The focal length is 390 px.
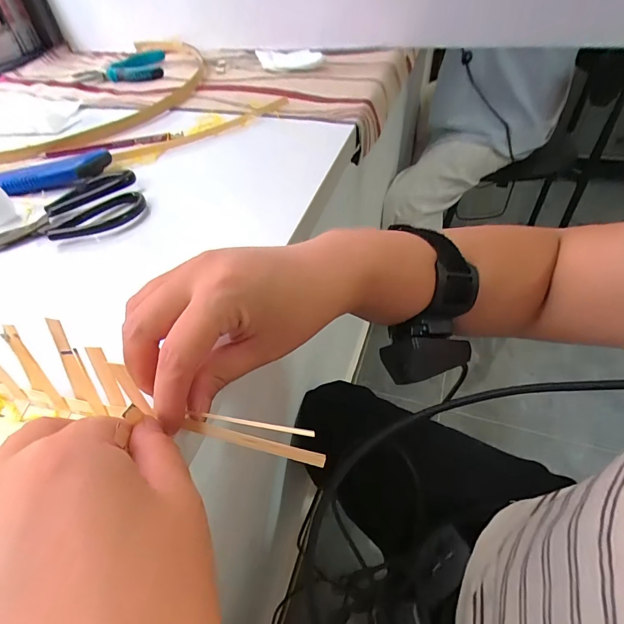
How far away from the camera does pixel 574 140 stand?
135.6cm

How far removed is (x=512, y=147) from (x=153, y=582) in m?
1.412

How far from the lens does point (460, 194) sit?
4.069 feet

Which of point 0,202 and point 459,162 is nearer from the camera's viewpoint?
point 0,202

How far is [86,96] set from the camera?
56.4 centimetres

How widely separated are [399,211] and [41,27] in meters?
0.902

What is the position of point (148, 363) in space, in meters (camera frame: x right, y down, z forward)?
(-0.083, 0.027, 0.191)

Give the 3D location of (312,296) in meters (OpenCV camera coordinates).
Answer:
(-0.001, -0.007, 0.207)

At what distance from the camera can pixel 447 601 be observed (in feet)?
1.256

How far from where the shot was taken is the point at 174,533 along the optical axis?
0.361 feet

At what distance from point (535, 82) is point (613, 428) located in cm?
91.2

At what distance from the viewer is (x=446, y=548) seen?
1.327 feet

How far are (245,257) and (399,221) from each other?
109.2 centimetres

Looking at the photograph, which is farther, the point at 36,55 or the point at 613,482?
the point at 36,55

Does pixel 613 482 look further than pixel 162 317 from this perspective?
Yes

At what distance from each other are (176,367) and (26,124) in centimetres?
52.6

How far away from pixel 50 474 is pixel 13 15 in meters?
0.896

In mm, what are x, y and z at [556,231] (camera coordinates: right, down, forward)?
(192, -61, 327)

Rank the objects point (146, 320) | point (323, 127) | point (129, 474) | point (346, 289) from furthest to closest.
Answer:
point (323, 127), point (346, 289), point (146, 320), point (129, 474)

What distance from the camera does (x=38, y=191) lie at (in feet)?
1.262

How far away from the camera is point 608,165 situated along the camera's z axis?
1.700 metres

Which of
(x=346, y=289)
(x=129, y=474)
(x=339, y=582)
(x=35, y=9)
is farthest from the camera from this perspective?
(x=35, y=9)

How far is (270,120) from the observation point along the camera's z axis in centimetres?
47.3
